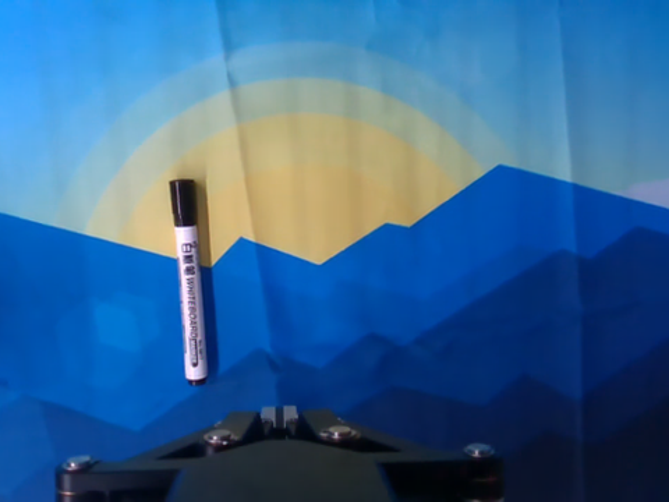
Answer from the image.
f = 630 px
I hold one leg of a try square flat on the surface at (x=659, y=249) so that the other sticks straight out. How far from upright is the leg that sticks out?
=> ~0 degrees.
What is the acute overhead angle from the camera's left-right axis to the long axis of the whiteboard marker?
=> ~88 degrees.
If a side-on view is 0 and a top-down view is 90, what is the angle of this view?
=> ~77 degrees.
